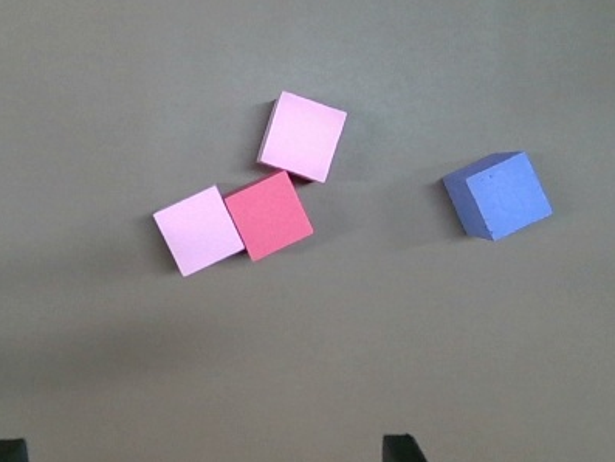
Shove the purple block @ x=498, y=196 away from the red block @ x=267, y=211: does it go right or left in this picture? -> right
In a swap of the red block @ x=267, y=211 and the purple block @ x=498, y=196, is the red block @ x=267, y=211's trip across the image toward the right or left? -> right
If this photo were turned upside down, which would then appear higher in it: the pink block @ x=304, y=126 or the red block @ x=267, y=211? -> the red block
